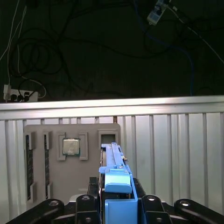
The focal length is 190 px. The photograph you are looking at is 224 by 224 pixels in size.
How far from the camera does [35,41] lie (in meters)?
1.223

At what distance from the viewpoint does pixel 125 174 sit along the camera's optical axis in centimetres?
13.1

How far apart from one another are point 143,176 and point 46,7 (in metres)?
1.275

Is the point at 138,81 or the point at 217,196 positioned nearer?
the point at 217,196

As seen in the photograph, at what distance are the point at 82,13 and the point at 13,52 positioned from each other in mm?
531

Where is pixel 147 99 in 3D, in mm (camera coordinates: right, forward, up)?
(77, 412, 27)

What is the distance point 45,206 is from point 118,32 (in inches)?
50.95

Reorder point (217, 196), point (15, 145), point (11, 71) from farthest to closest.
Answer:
point (11, 71) > point (217, 196) > point (15, 145)

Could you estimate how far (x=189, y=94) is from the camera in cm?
129.2

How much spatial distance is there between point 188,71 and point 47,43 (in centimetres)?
98.2

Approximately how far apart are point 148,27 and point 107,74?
0.422 m

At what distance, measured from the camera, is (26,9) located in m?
1.217

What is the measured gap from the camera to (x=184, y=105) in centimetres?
41.7

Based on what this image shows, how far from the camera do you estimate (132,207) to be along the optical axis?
114 mm

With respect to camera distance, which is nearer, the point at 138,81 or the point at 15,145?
the point at 15,145

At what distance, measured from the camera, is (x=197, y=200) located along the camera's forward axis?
0.421 m

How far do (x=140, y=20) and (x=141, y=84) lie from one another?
16.97 inches

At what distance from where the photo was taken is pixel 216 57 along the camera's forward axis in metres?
1.295

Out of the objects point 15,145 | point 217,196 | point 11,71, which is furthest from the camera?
point 11,71

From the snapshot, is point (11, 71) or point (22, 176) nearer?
point (22, 176)

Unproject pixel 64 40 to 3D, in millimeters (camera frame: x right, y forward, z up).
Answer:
(-319, 1231, 482)

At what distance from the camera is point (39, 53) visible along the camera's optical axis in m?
1.226

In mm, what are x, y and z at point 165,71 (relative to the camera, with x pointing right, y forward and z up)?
(367, 1277, 272)
